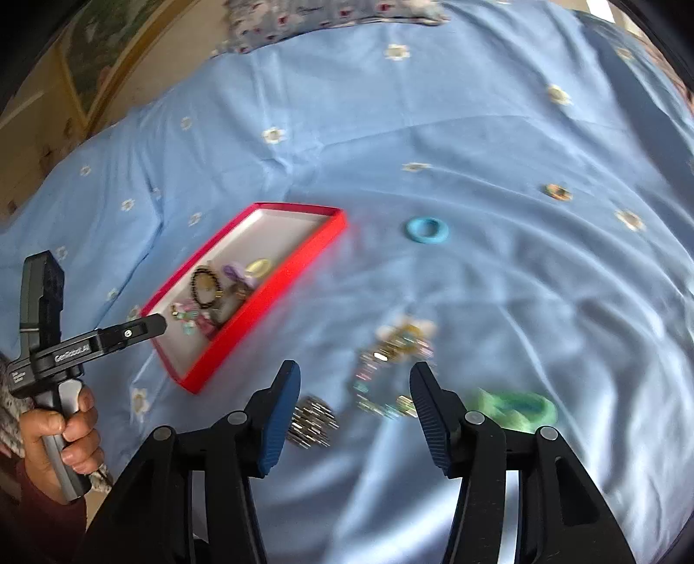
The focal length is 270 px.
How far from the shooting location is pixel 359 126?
0.455m

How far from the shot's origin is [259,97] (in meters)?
0.461

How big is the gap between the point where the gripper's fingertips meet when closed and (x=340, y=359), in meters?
0.080

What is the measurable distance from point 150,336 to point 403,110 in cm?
53.1

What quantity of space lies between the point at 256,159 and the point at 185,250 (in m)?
0.268

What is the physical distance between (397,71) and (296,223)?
382 millimetres

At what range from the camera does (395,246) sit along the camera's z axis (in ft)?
0.925

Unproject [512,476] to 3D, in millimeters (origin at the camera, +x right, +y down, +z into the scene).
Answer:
(87, 98, 102)

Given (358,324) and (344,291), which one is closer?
(358,324)

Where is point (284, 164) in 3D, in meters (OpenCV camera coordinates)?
(-0.149, -0.290, 0.516)

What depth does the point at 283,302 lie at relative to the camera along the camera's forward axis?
0.282 m

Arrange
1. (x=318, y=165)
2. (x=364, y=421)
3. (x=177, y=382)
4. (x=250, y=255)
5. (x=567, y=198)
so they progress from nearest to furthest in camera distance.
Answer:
(x=364, y=421), (x=177, y=382), (x=567, y=198), (x=250, y=255), (x=318, y=165)

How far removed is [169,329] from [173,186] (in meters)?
0.610

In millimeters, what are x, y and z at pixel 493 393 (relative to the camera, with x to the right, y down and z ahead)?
(90, 61, 145)

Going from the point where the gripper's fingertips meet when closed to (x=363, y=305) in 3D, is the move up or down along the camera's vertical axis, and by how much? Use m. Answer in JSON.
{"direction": "up", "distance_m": 0.030}

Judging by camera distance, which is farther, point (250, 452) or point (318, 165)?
point (318, 165)

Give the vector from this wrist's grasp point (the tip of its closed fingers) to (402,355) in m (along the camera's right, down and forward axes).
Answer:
(0.036, 0.006, 0.064)

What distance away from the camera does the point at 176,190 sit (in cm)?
65.9

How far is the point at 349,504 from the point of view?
4.68 inches

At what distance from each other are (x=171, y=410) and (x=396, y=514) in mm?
246

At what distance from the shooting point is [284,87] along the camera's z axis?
450 mm

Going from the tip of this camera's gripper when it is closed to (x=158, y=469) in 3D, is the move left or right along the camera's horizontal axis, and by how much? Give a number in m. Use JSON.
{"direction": "left", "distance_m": 0.054}

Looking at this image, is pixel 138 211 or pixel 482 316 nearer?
pixel 482 316

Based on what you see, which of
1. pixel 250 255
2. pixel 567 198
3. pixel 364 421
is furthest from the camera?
pixel 250 255

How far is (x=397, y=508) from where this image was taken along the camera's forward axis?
0.362ft

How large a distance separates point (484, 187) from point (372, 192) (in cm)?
15.6

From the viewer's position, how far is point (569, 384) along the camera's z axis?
4.87 inches
